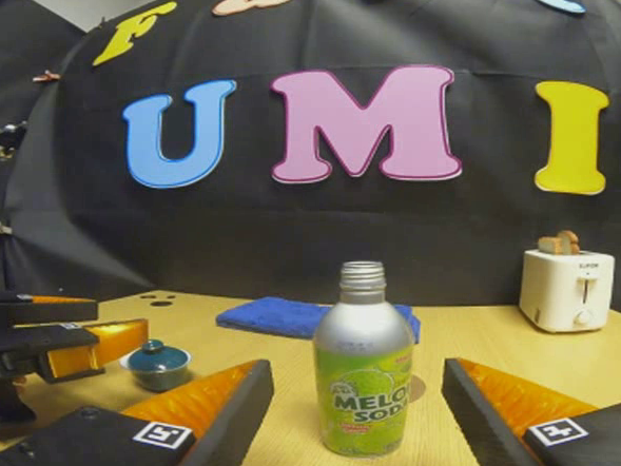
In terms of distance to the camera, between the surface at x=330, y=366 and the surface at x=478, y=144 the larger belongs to the surface at x=478, y=144.
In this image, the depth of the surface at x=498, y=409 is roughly 9 centimetres.
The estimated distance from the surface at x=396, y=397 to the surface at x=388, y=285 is 52 centimetres.
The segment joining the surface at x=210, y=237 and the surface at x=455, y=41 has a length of 77 centimetres.
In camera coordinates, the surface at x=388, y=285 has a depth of 72 centimetres.
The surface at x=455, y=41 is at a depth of 62 centimetres.
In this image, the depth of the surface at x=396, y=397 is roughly 21 centimetres.
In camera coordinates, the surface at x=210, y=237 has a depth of 80 centimetres.
